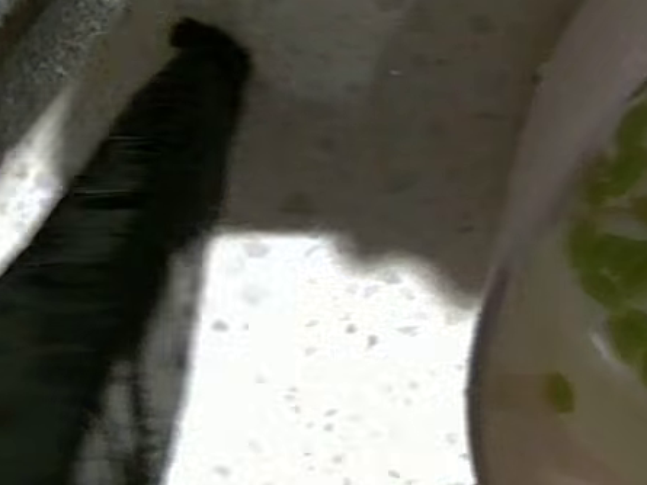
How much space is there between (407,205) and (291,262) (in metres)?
0.02

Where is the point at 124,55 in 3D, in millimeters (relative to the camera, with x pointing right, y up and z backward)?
(-29, 28, -139)

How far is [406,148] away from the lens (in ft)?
0.48

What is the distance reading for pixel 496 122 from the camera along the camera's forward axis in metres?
0.14

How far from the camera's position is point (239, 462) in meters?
0.19

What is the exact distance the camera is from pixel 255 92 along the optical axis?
0.462 feet

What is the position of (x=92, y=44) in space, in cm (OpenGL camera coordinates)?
(-3.4, 3.0, -13.9)

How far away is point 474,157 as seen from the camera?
14.4cm

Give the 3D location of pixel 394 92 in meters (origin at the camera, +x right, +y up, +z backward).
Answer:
(0.011, 0.023, -0.140)

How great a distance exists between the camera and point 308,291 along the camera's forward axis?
0.534 ft

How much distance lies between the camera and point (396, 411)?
17.7cm

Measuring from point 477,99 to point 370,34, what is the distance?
0.76 inches

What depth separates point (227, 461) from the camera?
188 millimetres

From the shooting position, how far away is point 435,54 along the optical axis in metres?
0.14
